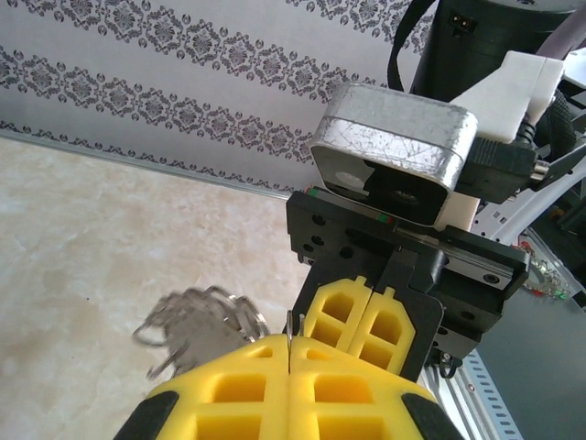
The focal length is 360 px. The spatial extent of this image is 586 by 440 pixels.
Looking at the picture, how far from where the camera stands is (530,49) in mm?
143

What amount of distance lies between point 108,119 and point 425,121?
68.4 cm

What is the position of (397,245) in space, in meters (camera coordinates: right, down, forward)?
(0.045, 0.009, 0.146)

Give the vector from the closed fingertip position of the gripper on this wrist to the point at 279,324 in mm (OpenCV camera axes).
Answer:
(-10, 103, 391)

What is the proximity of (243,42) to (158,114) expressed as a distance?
20.0 centimetres

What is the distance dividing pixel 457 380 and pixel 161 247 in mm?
467

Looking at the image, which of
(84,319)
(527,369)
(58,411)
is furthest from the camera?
(527,369)

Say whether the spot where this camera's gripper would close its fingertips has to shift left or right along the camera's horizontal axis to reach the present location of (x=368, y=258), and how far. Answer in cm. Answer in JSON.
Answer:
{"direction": "right", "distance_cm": 3.3}

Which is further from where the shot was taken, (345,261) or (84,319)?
(84,319)

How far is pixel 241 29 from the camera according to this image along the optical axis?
1.896 feet

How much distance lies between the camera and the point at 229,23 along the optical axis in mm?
570

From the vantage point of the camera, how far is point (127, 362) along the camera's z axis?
0.38 m

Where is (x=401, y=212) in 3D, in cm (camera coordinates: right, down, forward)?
(4.2, -0.4, 13.2)

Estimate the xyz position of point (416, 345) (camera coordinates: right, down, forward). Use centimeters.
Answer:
(4.6, 4.3, 12.8)

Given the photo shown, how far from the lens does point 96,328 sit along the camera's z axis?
15.63 inches

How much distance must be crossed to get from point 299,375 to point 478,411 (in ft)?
1.79

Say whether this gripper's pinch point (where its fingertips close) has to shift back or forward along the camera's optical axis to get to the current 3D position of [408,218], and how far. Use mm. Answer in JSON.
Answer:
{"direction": "forward", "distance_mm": 42}

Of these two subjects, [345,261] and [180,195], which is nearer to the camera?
[345,261]

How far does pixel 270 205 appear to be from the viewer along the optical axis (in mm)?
671

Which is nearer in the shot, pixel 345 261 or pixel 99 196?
pixel 345 261

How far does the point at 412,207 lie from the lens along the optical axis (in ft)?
0.41

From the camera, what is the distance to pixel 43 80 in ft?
1.96

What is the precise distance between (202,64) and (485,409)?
0.68 meters

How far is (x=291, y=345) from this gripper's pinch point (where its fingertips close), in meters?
0.01

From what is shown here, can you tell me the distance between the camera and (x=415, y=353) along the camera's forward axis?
12.7 centimetres

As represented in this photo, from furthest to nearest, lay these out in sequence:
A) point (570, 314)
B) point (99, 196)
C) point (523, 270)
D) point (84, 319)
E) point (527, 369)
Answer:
point (570, 314) > point (527, 369) > point (99, 196) > point (84, 319) > point (523, 270)

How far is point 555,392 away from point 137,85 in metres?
0.85
